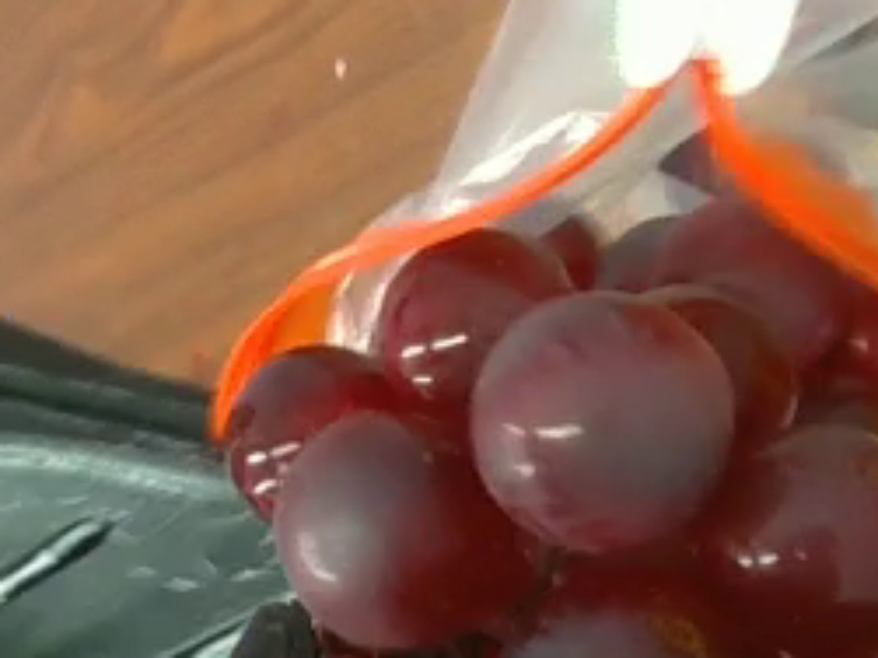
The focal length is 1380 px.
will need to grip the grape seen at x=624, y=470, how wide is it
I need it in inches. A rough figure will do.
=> about 1 in
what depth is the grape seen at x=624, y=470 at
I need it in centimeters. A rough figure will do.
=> about 11 cm
